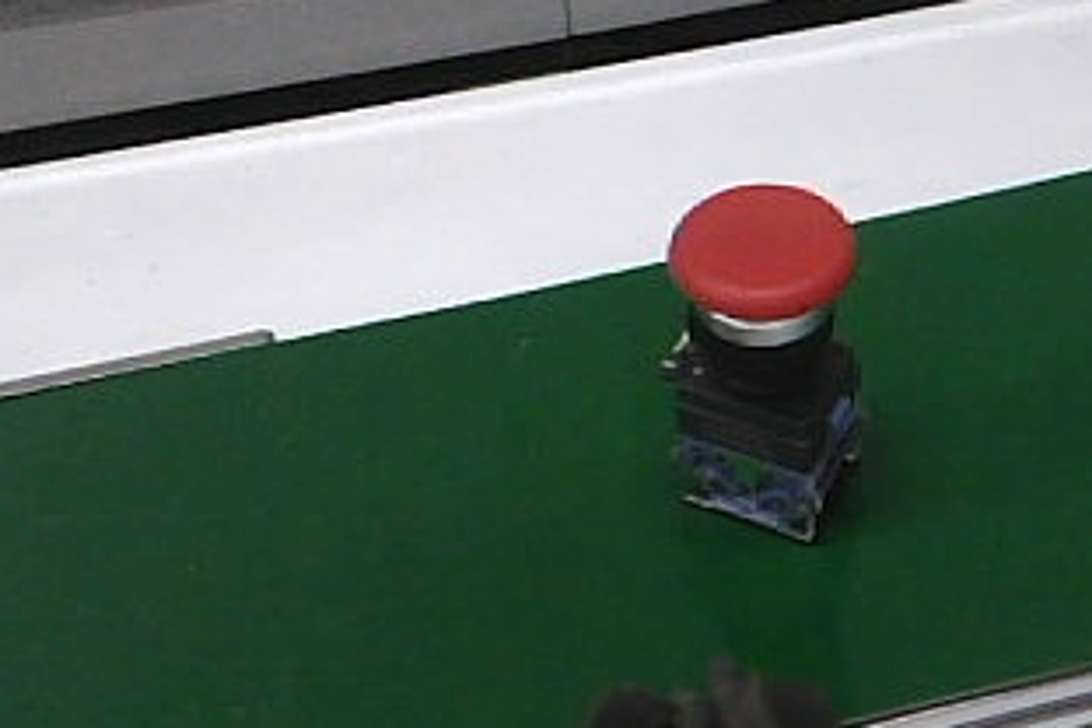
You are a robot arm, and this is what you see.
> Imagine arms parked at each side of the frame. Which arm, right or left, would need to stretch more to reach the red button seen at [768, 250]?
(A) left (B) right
(A) left
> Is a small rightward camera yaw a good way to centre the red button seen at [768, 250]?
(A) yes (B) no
(A) yes
